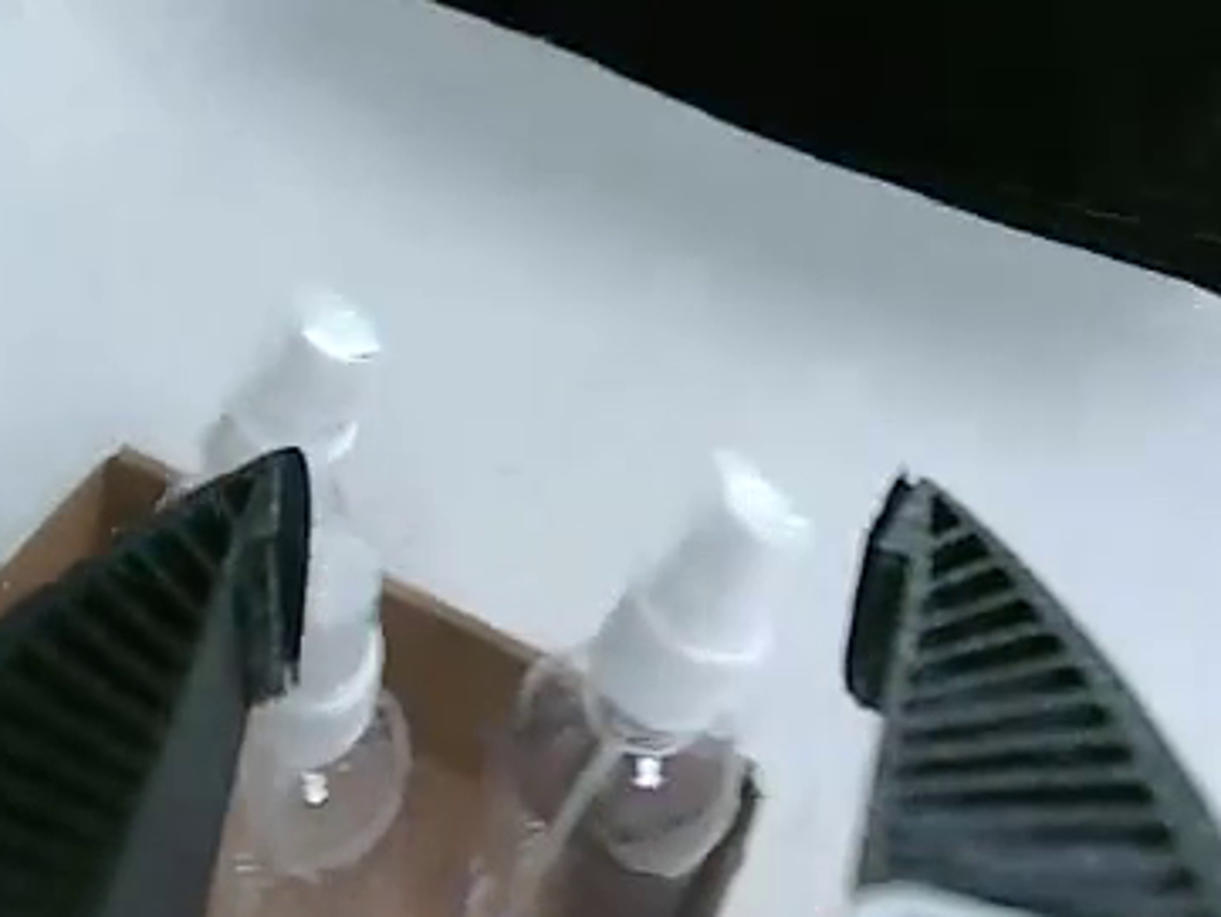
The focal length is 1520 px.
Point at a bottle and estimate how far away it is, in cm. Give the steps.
Position in the image: (620, 773)
Edges: (518, 695), (744, 785)
Span in the image = √((744 - 518)² + (785 - 695)²) = 243 px
True span ≈ 4.2 cm
Depth = focal length × true span / span in the image = 1520 × 4.2 / 243 = 26.3 cm
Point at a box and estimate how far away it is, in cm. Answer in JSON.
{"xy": [454, 671], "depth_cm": 33.0}
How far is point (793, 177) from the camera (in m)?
0.499
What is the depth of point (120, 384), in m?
0.412
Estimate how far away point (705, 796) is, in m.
0.256
